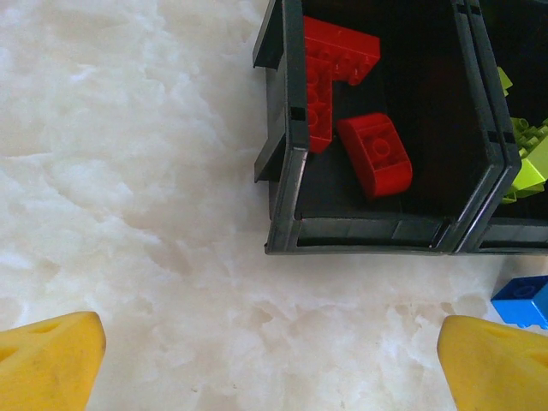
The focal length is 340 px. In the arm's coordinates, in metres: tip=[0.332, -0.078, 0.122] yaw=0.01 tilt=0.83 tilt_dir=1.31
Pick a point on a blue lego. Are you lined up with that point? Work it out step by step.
Blue lego: at (520, 303)
Spot straight below the gripper: (215, 327)
Error right in the image ≈ 0.199 m
Error up in the image ≈ 0.016 m
Image right, in the arm's axes = (cos(yaw), sin(yaw)) = (cos(0.01), sin(0.01)) = (1.000, 0.010)
Image up, in the arm's axes = (-sin(yaw), cos(yaw)) = (-0.010, 1.000)
Move = error right × image right + error up × image up = 0.199 × (1.000, 0.010) + 0.016 × (-0.010, 1.000) = (0.199, 0.018) m
Target = tip + move = (0.332, -0.078) + (0.199, 0.018) = (0.531, -0.060) m
Length of the move = √(0.199² + 0.018²) = 0.200 m
Lined up (within 0.02 m)? 0.200 ≥ 0.02, so no
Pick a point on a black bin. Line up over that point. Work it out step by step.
Black bin: at (432, 81)
Spot straight below the gripper: (215, 327)
Error right in the image ≈ 0.126 m
Error up in the image ≈ 0.155 m
Image right, in the arm's axes = (cos(yaw), sin(yaw)) = (cos(0.01), sin(0.01)) = (1.000, 0.010)
Image up, in the arm's axes = (-sin(yaw), cos(yaw)) = (-0.010, 1.000)
Move = error right × image right + error up × image up = 0.126 × (1.000, 0.010) + 0.155 × (-0.010, 1.000) = (0.124, 0.156) m
Target = tip + move = (0.332, -0.078) + (0.124, 0.156) = (0.456, 0.078) m
Length of the move = √(0.124² + 0.156²) = 0.199 m
Already lined up (within 0.02 m)? 0.199 ≥ 0.02, so no
